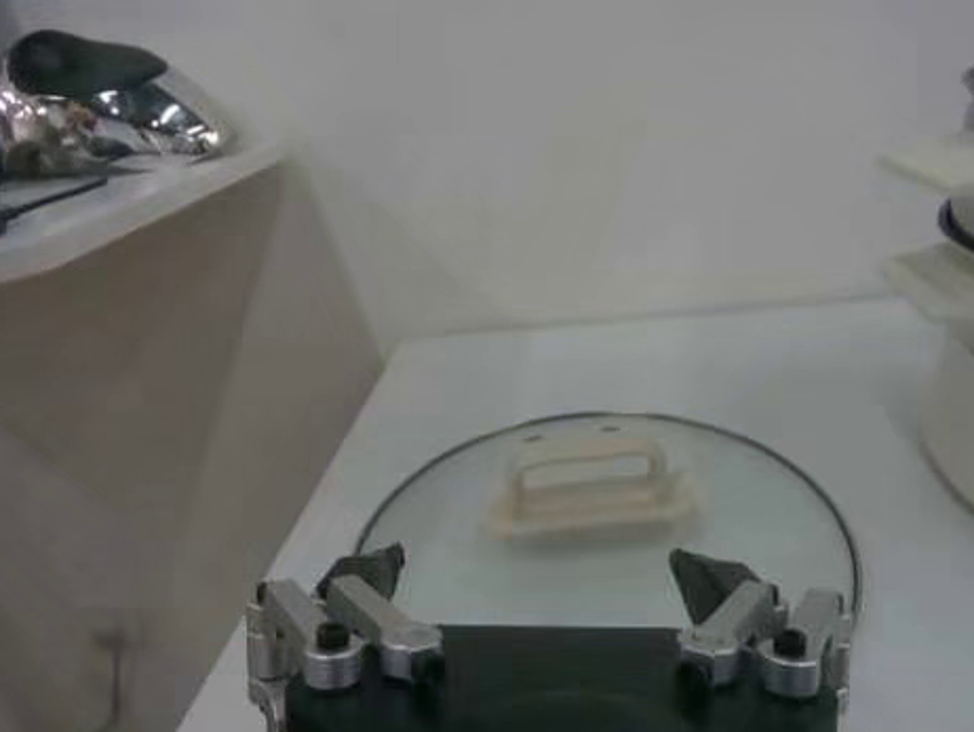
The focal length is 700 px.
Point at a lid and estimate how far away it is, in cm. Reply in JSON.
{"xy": [542, 517], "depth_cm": 37.4}
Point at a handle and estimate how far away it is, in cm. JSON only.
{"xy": [964, 300], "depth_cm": 31.9}
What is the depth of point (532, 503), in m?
0.379
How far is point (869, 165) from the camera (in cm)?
58.5
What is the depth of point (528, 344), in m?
0.649
